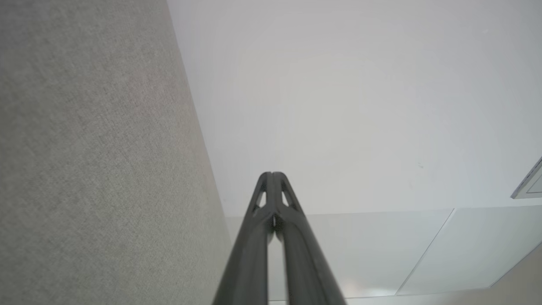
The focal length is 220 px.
- range to pixel (158, 194) (inches): 9.4
- camera-to-pixel (34, 117) distance (inches): 4.7
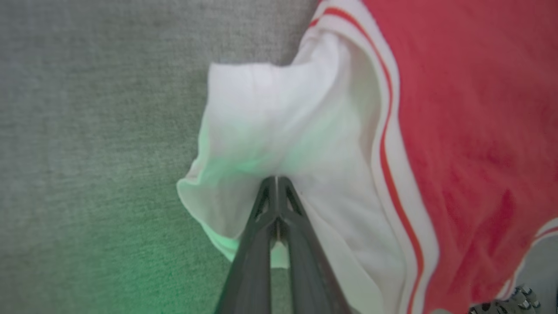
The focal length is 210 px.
- range to pixel (307, 136) (inches): 3.8
- camera-to-pixel (96, 162) distance (inches): 2.8
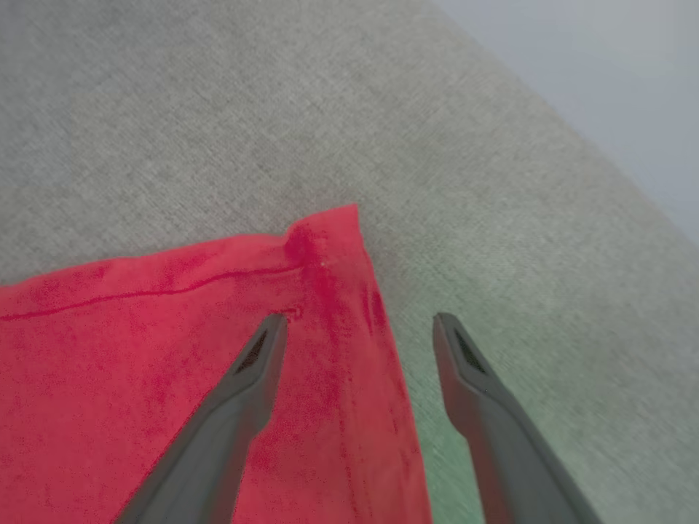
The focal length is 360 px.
- range to pixel (29, 110) (inches): 5.4
- camera-to-pixel (648, 351) distance (inches): 6.2
